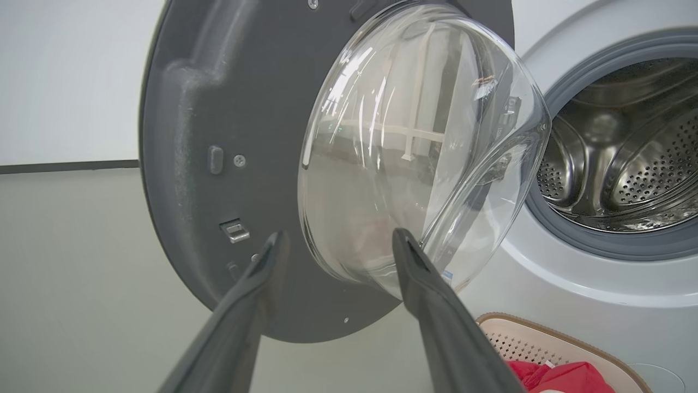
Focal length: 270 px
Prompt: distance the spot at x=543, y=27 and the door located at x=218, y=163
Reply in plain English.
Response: Somewhere around 18.1 in.

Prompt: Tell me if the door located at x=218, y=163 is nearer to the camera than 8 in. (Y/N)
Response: Y

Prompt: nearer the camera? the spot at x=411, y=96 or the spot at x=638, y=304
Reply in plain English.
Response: The spot at x=411, y=96 is in front.

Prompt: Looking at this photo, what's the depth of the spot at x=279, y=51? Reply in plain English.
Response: The spot at x=279, y=51 sits about 5.8 in away.

